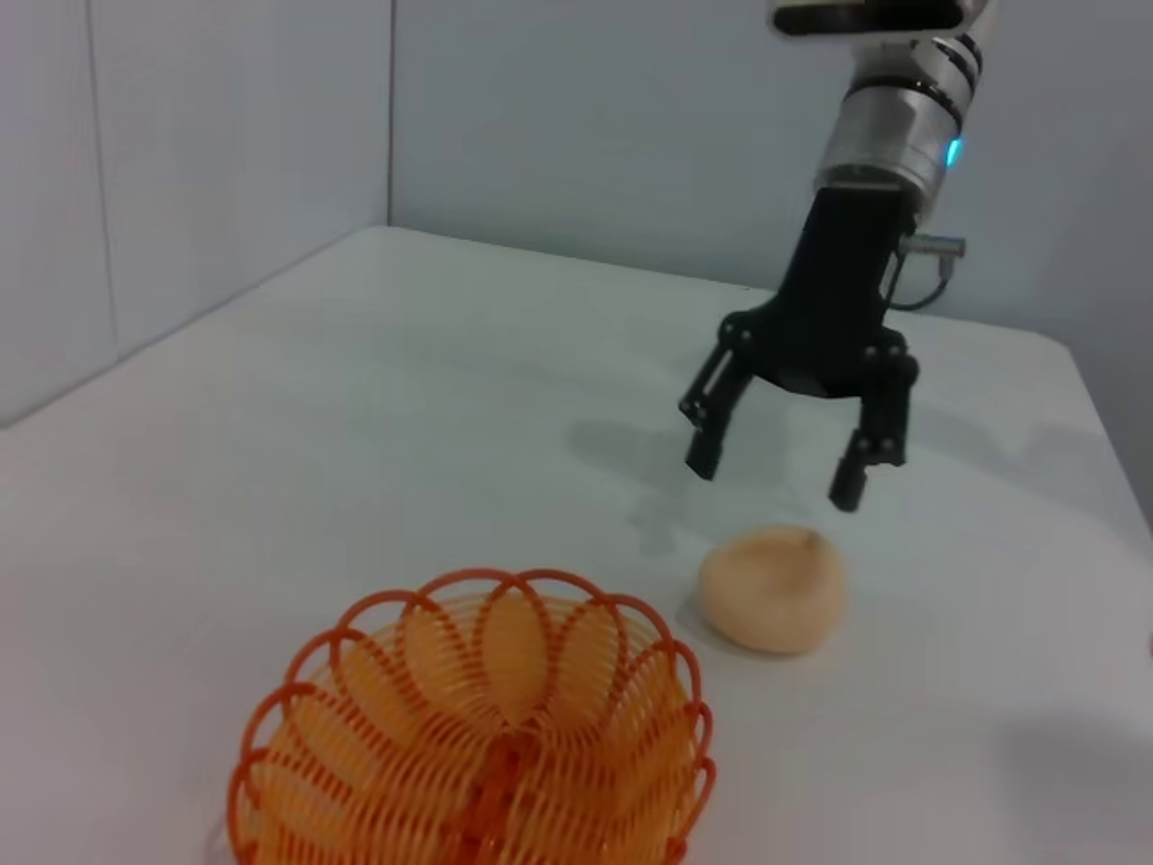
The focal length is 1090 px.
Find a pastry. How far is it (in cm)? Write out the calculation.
Location: (770, 588)
Opposite edges: (694, 591), (847, 591)
Size in pixels = 847 - 694 = 153 px
Physical size ≈ 6.3 cm
Depth = focal length × physical size / size in pixels = 1090 × 6.3 / 153 = 44.9 cm
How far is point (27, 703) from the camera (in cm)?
39.4
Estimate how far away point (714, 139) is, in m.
0.881
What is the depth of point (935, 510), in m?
0.597
